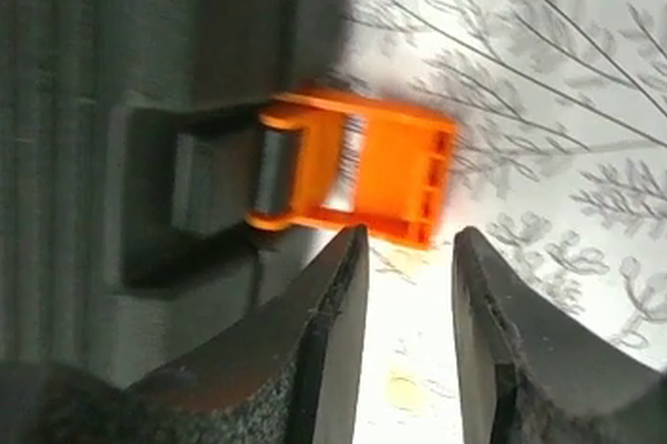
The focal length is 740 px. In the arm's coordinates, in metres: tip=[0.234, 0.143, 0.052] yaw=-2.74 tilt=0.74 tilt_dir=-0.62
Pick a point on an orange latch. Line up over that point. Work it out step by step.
Orange latch: pixel (408, 139)
Going straight down, the gripper lands at: (494, 178)
Error right in the picture: about -0.019 m
Error up in the picture: about 0.010 m
Picture right, in the arm's axes = (cos(yaw), sin(yaw)) = (cos(-2.74), sin(-2.74)) = (-0.920, -0.391)
Picture up, in the arm's axes = (-sin(yaw), cos(yaw)) = (0.391, -0.920)
Move = error right * picture right + error up * picture up = -0.019 * (-0.920, -0.391) + 0.010 * (0.391, -0.920) = (0.021, -0.002) m
Goal = tip + move = (0.234, 0.143) + (0.021, -0.002) = (0.255, 0.141) m
Distance to move = sqrt(0.021^2 + (-0.002)^2) = 0.021 m
Lined up to begin with (within 0.02 m)? 0.021 >= 0.02, so no
